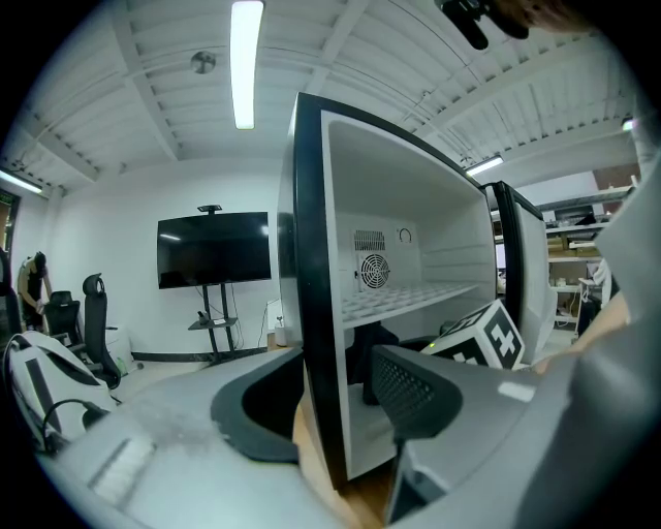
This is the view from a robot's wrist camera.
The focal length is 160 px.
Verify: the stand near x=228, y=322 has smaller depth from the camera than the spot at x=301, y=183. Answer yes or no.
no
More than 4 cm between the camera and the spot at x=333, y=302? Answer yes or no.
yes
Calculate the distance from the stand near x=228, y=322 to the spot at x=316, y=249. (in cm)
171.5 cm
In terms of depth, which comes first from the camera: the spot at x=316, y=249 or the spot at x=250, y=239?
the spot at x=316, y=249
